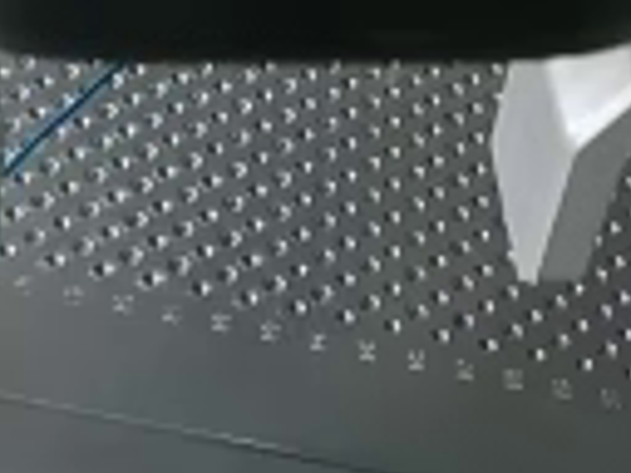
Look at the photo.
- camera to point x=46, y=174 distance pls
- 62.0 centimeters
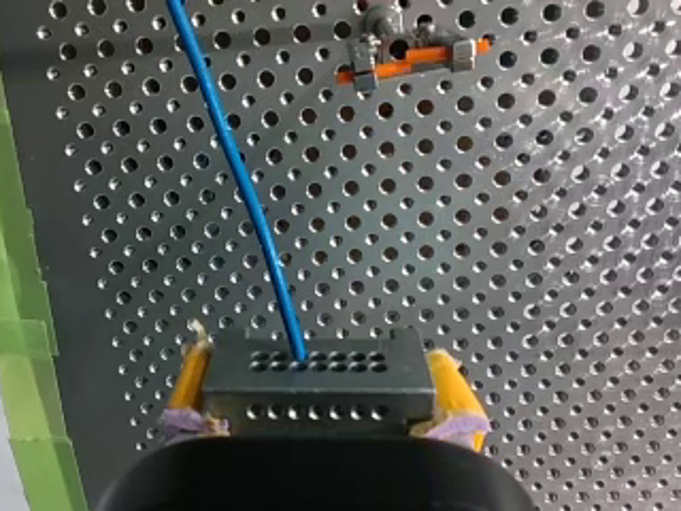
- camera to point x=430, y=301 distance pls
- 37.6 centimeters
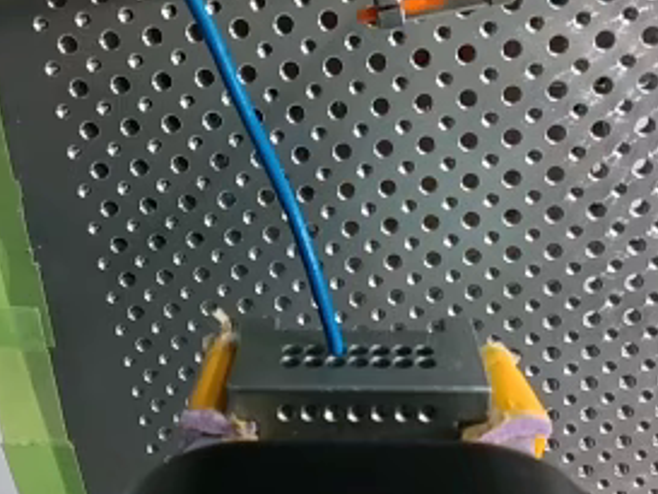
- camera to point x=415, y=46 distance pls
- 32.6 centimeters
